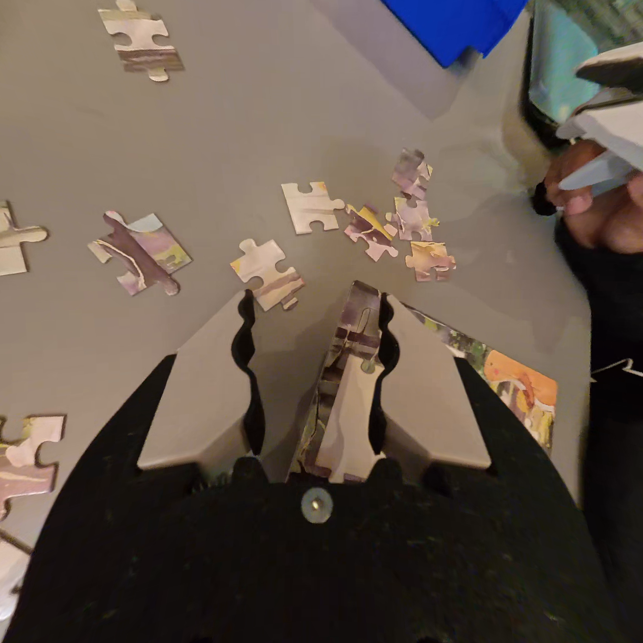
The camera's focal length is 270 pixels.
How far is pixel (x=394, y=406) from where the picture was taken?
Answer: 74mm.
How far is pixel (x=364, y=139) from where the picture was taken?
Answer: 203mm.
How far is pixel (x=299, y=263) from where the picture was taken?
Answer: 170mm.
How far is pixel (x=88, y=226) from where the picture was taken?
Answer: 132mm.
